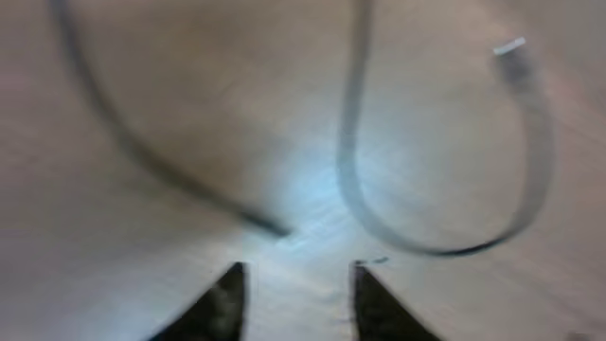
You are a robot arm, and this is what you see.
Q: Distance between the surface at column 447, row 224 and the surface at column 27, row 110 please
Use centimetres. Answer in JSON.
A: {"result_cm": 30.8}
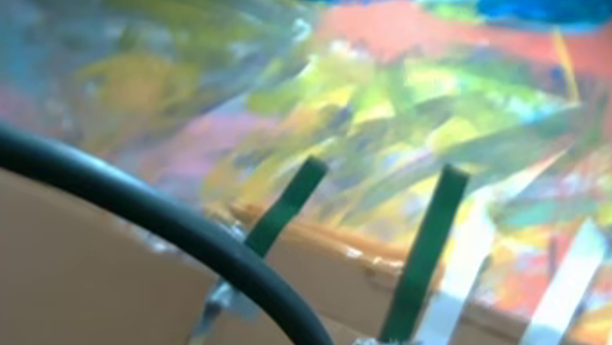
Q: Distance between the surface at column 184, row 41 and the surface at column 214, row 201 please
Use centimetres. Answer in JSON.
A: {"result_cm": 36.2}
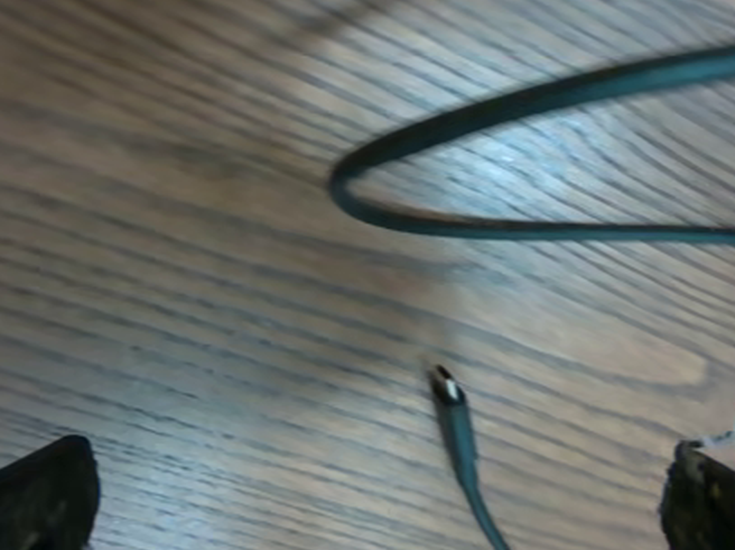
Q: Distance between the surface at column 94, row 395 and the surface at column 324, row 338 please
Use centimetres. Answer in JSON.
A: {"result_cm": 6.2}
